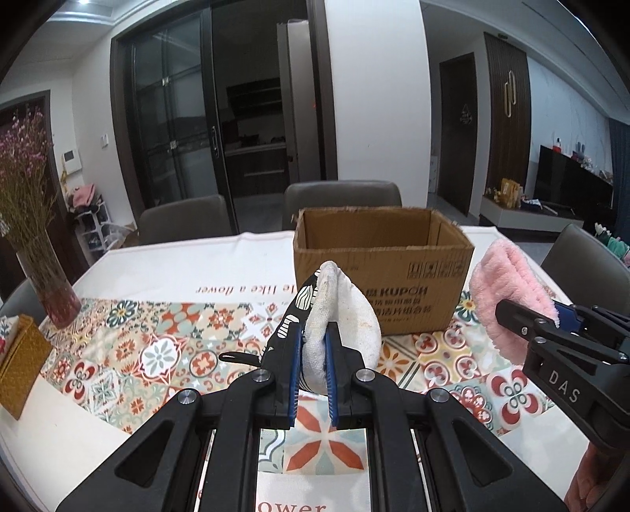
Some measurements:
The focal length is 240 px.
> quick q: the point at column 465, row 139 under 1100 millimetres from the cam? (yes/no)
no
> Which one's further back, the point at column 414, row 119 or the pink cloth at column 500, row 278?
the point at column 414, row 119
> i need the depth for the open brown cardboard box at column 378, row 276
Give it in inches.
11.1 inches
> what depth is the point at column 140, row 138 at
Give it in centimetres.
126.3 centimetres
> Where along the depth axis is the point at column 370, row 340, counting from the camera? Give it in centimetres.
14.3 centimetres
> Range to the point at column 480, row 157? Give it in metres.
2.002 metres
